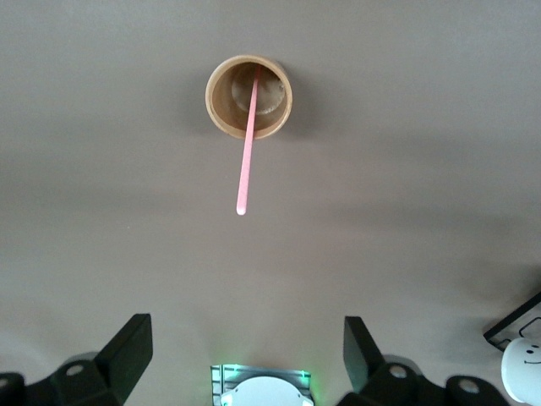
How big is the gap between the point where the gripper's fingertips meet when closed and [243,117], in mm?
284

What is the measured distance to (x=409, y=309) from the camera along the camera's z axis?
560mm

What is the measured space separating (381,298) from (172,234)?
0.364m

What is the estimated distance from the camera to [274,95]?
1.375 feet

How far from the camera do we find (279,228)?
0.509 m

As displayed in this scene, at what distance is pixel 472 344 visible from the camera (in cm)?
58.4

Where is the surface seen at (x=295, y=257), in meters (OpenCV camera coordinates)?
(0.037, 0.086, 0.530)

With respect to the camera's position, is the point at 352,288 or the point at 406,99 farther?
the point at 352,288

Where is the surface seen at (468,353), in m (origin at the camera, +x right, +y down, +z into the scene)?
(0.359, 0.274, 0.593)

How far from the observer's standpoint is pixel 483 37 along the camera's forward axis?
389 mm

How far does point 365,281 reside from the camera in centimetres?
54.1

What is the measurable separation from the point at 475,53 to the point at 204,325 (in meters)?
0.589

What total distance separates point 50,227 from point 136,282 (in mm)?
164

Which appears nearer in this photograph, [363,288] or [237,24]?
[237,24]

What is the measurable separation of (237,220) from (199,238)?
7.2cm

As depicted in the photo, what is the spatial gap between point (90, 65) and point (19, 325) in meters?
0.522

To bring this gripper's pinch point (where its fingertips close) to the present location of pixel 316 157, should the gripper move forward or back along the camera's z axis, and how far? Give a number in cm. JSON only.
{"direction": "forward", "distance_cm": 29.6}

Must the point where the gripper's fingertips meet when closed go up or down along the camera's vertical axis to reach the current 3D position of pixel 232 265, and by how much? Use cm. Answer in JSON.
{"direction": "down", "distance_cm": 4.1}

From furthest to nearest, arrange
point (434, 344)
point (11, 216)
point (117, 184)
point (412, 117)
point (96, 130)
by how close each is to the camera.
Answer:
point (434, 344) > point (11, 216) > point (117, 184) > point (96, 130) > point (412, 117)

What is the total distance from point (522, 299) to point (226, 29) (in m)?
0.618

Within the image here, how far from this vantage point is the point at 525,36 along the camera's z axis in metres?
0.386

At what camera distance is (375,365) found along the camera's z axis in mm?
112

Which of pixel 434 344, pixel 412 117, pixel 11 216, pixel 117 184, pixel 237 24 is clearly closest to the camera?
pixel 237 24

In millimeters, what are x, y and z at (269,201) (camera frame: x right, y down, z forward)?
(-5, -4, 492)

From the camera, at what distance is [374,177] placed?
467mm

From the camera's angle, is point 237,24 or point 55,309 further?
point 55,309

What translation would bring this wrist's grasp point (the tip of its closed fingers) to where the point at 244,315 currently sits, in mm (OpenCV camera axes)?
(-39, 138, 420)
